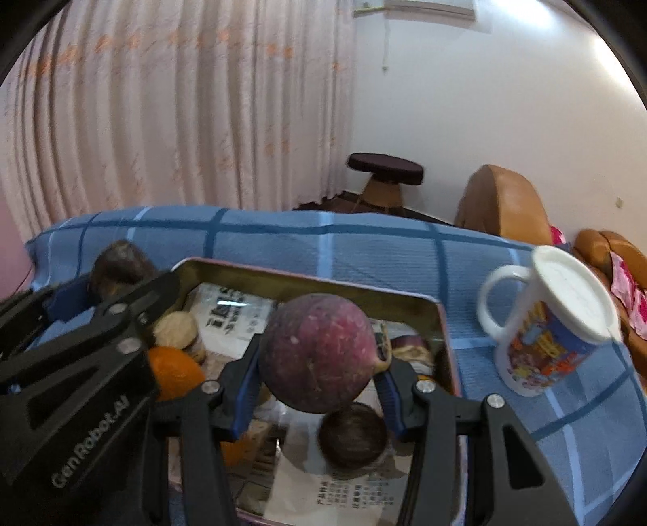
Say the depth of the purple fruit seen at [320, 351]. (in centimeters) Tell me briefly.
Answer: About 8.0 cm from the camera.
Say the depth of the surface at [267, 353]. (in centimeters) Tell me briefly.
Answer: About 8.6 cm from the camera.
Say the depth of the surface at [322, 302]. (in centimeters) Tell me briefly.
Answer: About 9.2 cm from the camera.
Say the depth of the surface at [249, 452]. (in centimeters) Tell me briefly.
Answer: About 11.3 cm from the camera.
Say the depth of the surface at [364, 193]. (in centimeters) Tell me briefly.
Answer: About 188.7 cm from the camera.
Say the depth of the surface at [445, 113]. (in centimeters) Tell me briefly.
Answer: About 157.2 cm from the camera.
